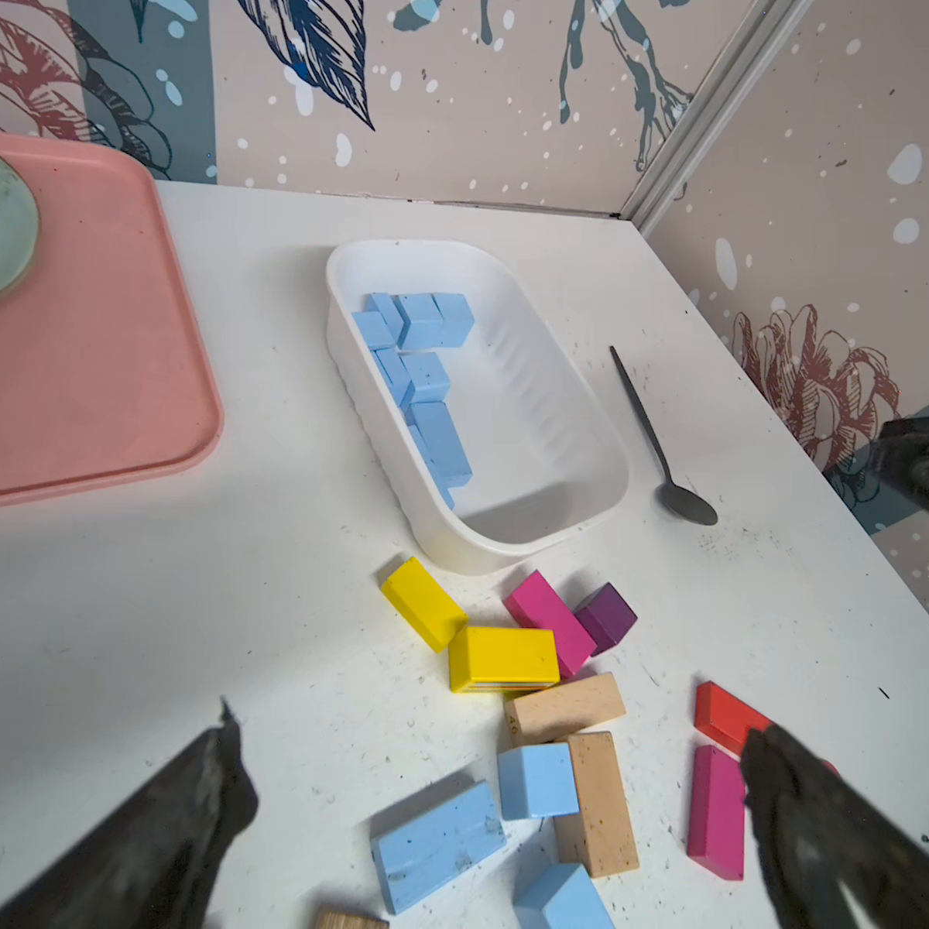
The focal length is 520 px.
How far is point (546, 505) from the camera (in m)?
0.403
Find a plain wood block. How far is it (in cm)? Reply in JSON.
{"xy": [594, 837], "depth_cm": 26.3}
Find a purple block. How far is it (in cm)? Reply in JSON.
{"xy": [604, 614], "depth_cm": 33.8}
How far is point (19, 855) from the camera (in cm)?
20.0
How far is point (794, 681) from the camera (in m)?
0.416
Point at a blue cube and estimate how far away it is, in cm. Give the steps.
Position in the image: (536, 776)
Opposite edges: (499, 786), (574, 777)
Size in pixels = √((574 - 499)² + (786 - 777)²) = 76 px
Real size ≈ 3.9 cm
Depth = focal length · real size / size in pixels = 520 · 3.9 / 76 = 26.7 cm
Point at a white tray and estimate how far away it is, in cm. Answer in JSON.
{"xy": [536, 430], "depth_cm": 43.5}
